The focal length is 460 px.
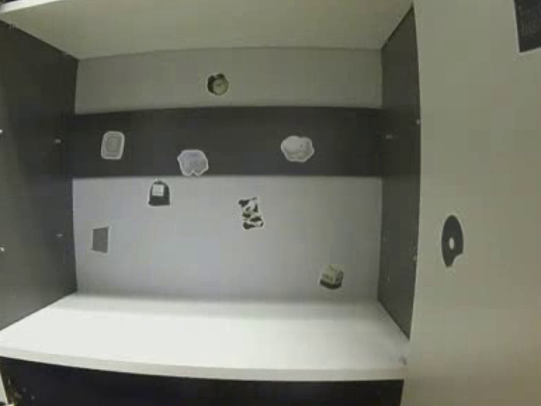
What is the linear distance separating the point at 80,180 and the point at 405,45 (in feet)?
1.88

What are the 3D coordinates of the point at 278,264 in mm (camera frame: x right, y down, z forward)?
(14, 114, 729)

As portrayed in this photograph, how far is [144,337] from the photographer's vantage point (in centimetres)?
51.6

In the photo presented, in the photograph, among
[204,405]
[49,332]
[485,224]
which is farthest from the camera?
[204,405]

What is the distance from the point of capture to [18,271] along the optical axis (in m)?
0.56

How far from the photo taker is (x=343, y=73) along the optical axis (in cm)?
71.1

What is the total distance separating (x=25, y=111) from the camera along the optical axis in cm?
57.9

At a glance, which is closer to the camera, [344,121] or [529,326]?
[529,326]

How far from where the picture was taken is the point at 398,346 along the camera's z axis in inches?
19.42

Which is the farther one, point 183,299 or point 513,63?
point 183,299

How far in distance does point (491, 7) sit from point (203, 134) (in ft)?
1.77

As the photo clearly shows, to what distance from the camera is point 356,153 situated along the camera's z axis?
715 millimetres

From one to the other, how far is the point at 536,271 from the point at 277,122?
1.839ft

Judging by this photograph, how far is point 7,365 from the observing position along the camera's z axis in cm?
48.4

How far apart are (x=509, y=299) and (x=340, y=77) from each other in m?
0.56

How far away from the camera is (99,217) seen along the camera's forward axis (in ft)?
2.42

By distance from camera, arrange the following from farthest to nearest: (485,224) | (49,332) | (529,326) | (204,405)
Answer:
(204,405)
(49,332)
(485,224)
(529,326)

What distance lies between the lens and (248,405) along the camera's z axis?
2.258ft

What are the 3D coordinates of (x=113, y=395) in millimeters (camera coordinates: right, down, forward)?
(-281, 381, 694)

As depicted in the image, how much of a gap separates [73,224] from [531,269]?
0.72 metres

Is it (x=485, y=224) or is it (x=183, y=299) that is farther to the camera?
(x=183, y=299)

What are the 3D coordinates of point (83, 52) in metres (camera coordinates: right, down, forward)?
(-0.317, -0.299, 0.689)

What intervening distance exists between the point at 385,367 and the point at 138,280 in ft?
1.54
